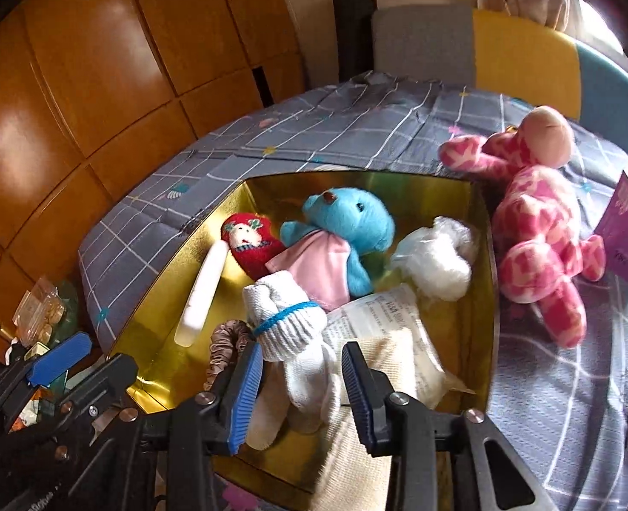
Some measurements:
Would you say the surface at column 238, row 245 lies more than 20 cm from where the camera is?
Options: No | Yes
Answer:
Yes
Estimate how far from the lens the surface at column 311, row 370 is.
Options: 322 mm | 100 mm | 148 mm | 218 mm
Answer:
148 mm
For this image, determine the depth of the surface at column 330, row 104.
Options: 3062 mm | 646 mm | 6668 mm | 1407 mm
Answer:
646 mm
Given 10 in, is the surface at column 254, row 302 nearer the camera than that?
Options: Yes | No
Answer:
Yes
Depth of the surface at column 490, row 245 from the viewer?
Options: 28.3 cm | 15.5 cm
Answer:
15.5 cm
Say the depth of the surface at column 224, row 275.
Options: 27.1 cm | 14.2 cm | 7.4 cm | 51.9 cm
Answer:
27.1 cm
